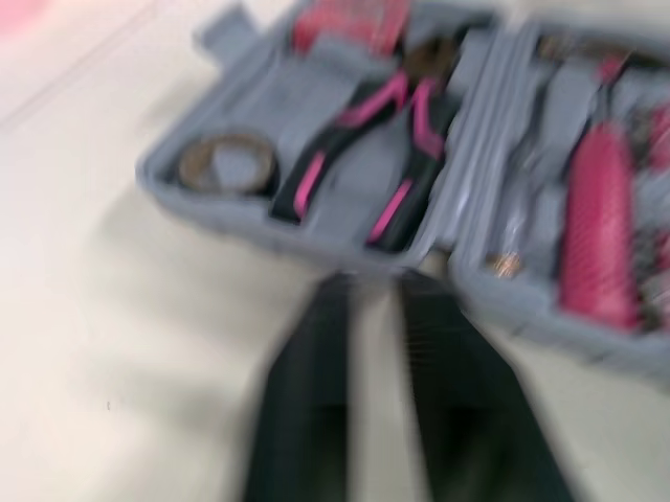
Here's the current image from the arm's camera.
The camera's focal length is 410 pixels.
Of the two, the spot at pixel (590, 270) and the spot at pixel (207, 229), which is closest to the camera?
The spot at pixel (590, 270).
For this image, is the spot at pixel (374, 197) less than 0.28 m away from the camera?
Yes.
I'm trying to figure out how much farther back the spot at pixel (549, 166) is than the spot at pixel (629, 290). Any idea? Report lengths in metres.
Approximately 0.043 m.
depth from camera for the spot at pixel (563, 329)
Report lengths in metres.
Approximately 0.126 m.
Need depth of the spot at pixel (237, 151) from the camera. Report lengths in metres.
Approximately 0.182 m.
